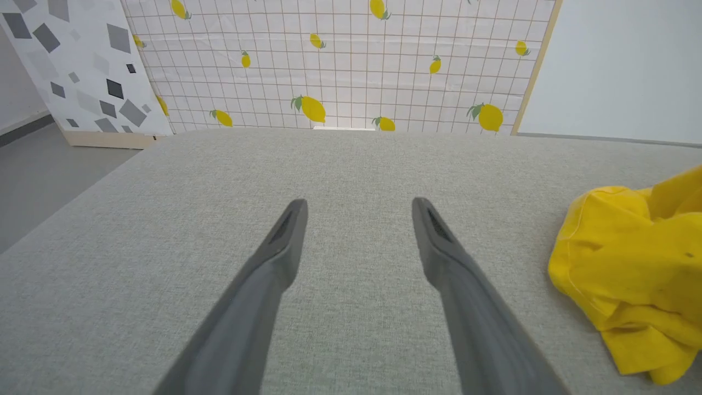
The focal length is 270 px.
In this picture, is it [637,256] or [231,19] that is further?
[231,19]

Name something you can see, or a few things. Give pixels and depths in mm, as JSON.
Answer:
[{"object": "grey-speckled panel", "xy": [81, 66], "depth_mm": 901}, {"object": "lemon-print grid screen", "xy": [339, 61], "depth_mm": 818}, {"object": "garment", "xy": [635, 268], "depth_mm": 143}]

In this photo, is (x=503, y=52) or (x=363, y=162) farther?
(x=503, y=52)

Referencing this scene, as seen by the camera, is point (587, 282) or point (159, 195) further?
point (159, 195)

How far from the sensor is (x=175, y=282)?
0.640 feet

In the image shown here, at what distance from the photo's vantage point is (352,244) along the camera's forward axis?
0.218m

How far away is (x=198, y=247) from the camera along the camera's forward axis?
22.0 centimetres

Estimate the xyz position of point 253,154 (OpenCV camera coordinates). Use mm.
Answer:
(-125, -42, 345)

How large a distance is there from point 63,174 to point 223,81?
0.753 metres

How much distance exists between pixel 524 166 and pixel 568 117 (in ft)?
3.219

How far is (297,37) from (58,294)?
803 millimetres

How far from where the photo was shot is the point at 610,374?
142 mm

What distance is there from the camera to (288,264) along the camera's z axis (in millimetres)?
83

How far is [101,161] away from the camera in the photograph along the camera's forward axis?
1.050 metres

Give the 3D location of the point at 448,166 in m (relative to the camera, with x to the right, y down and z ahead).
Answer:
(0.116, -0.025, 0.313)

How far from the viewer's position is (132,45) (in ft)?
2.766

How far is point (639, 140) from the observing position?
1.034 metres

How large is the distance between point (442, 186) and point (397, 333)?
16.0 cm
